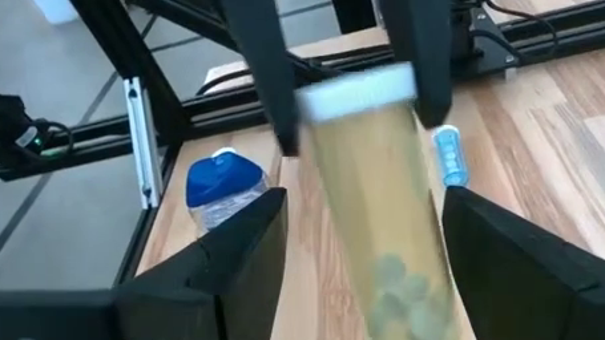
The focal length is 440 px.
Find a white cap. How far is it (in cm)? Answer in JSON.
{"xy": [364, 90], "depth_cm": 9.2}
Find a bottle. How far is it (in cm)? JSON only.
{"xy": [225, 181], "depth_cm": 36.2}
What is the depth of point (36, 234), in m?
1.82
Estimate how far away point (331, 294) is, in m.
0.35
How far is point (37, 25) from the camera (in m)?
3.66
